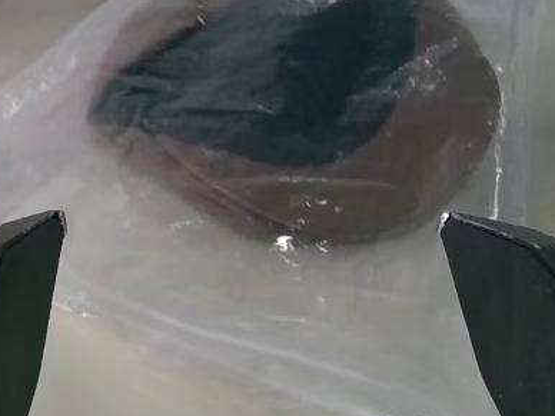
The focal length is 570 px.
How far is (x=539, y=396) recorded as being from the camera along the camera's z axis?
7.9cm

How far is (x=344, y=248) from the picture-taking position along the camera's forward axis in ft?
0.70

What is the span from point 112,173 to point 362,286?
10.6 cm

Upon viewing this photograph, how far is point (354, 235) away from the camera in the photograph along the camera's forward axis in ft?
0.71

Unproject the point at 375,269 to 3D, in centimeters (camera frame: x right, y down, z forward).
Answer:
(3.5, 2.2, 20.9)

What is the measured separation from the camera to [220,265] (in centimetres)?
20.2

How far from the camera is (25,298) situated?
0.255ft

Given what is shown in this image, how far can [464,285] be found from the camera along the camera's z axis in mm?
101

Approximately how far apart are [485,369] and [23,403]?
0.230 ft

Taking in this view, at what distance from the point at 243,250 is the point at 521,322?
0.13m

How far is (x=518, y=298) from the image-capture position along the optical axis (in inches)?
3.33

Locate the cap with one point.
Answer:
(322, 133)

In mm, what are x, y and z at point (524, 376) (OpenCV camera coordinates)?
(34, 23, 82)

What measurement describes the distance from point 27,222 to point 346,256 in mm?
140

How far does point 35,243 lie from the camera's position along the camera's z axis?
0.08m
